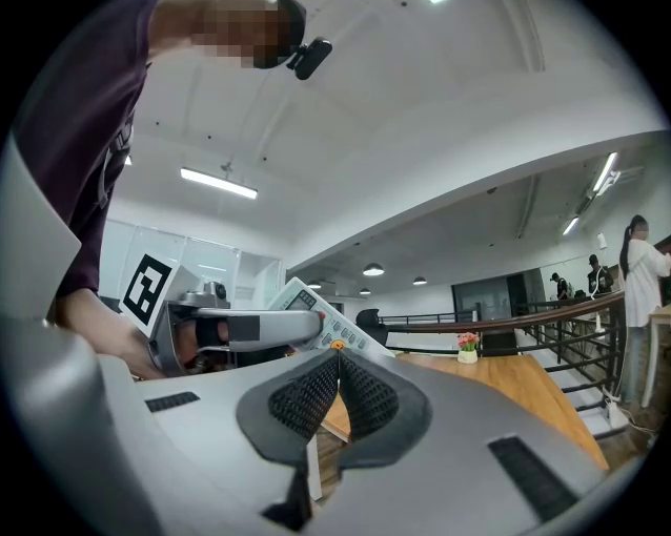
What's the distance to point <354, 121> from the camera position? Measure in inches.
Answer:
81.3in.
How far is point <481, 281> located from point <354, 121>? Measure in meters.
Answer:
6.667m.
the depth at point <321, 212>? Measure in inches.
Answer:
130.9in.
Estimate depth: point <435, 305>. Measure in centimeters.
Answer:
587.6cm.
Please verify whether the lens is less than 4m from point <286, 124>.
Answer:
Yep.
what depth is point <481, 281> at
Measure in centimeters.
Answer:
485.2cm.
